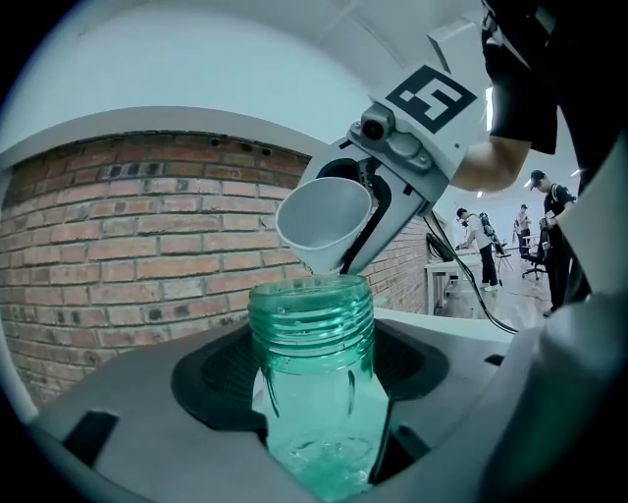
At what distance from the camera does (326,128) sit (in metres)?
0.504

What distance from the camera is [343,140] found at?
0.419ft

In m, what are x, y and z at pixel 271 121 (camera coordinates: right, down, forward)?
(-0.127, -0.391, 0.359)

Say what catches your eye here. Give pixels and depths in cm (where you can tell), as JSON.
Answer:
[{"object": "cup", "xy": [324, 221], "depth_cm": 12.5}, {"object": "container", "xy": [312, 335], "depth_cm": 5.8}, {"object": "brick wall", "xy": [118, 246]}]

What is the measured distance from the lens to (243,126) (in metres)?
0.352

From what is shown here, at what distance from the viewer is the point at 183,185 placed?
12.91 inches

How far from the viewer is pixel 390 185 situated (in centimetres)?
11.1

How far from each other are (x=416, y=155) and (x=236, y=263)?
449mm

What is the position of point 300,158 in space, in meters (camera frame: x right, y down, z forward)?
(-0.055, -0.402, 0.593)

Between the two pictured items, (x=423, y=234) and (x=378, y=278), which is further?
(x=423, y=234)

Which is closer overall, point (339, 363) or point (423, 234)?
point (339, 363)

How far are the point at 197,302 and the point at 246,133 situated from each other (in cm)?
52.8

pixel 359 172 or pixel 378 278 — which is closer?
pixel 359 172

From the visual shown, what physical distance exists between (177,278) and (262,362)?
403 millimetres

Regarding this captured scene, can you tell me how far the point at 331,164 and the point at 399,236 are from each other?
1158mm

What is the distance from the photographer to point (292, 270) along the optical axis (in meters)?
0.507

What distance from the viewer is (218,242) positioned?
0.379 metres

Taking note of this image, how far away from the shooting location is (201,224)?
1.168ft
